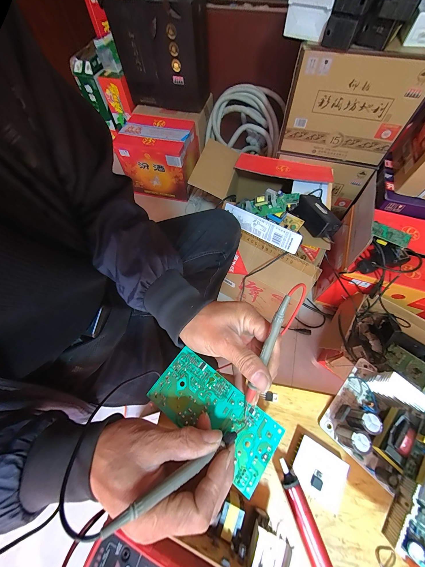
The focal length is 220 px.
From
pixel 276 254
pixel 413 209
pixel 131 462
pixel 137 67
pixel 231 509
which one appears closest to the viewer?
pixel 131 462

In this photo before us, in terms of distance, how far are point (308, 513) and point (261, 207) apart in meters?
0.60

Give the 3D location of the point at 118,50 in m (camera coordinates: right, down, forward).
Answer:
(-0.394, -0.980, 0.892)

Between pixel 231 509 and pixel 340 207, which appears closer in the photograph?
pixel 231 509

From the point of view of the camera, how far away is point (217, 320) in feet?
0.82

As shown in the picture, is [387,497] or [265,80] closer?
[387,497]

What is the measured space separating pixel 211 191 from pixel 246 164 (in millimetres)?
211

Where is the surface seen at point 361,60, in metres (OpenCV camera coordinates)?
(0.407, -0.609, 0.572)

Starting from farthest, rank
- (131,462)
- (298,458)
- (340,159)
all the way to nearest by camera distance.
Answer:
(340,159)
(298,458)
(131,462)

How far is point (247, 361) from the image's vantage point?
0.23m

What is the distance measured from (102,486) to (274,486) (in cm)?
18.8

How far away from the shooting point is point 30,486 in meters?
0.21

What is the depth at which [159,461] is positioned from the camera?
8.04 inches

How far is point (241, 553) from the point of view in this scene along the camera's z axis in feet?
0.70

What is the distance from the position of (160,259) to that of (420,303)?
82.8 centimetres

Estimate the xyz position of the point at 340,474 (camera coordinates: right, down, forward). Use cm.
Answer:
(14.2, 20.9, 25.6)

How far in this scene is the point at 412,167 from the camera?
0.68 meters

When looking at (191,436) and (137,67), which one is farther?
(137,67)

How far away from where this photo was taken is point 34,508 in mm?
220

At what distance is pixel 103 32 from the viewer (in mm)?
1007

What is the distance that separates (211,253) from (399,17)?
71.2cm

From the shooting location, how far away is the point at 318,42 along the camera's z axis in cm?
56.5

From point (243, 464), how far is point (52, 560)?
33.99 inches
